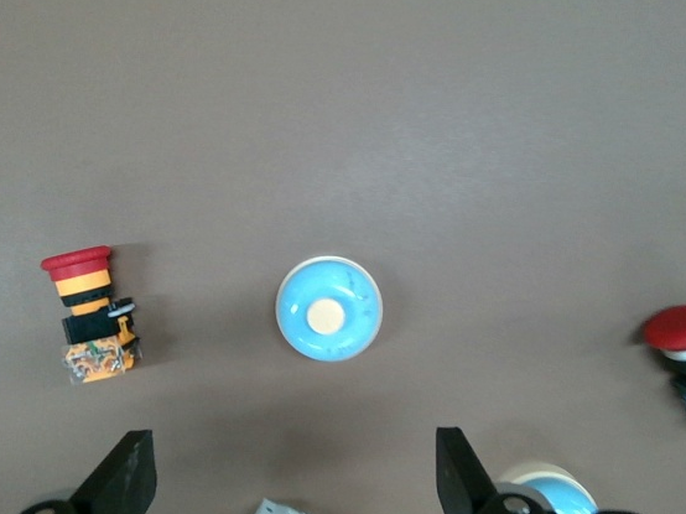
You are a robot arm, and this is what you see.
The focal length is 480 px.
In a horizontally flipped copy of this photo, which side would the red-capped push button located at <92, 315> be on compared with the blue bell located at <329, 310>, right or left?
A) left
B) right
B)

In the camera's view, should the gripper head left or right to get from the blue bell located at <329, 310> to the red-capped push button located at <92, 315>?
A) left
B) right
A)

